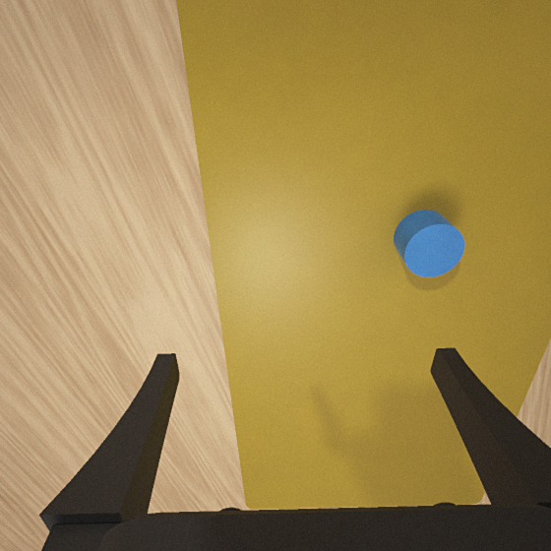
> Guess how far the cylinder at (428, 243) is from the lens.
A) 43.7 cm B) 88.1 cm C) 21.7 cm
C)
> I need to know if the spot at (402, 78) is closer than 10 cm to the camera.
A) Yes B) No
B)
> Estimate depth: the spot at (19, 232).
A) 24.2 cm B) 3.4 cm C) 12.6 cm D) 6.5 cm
A)
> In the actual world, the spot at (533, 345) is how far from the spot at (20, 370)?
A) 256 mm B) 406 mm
B)
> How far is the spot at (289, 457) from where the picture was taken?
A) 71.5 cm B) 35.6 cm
B)
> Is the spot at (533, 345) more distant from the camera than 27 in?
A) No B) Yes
A)
